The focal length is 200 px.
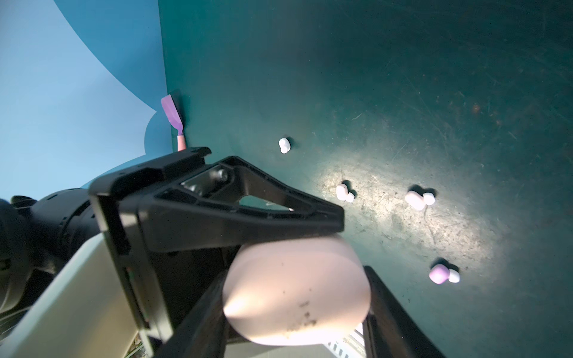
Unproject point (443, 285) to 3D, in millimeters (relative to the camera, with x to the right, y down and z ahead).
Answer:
(179, 132, 232)

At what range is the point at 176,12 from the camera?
0.454 meters

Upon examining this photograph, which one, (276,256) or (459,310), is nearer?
(276,256)

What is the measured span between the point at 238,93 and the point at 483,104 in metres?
0.345

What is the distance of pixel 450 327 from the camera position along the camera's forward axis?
238 millimetres

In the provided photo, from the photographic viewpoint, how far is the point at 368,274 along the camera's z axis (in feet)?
0.285

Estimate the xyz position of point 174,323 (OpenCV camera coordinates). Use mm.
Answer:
(-51, 67, 90)

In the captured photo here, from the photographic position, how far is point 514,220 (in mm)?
184

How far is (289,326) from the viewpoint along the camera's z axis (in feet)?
0.236

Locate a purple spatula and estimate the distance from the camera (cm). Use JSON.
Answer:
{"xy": [172, 114], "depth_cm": 53.4}

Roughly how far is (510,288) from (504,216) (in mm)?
70

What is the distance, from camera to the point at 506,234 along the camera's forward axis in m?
0.190

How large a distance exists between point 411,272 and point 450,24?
0.257 m

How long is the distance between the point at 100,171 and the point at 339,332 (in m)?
0.728

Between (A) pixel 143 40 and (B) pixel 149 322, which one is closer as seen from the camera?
(B) pixel 149 322

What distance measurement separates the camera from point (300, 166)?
326 mm

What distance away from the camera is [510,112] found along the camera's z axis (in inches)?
6.76

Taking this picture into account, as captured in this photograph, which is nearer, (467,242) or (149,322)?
(149,322)

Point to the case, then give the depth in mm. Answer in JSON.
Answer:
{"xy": [297, 288], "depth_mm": 74}
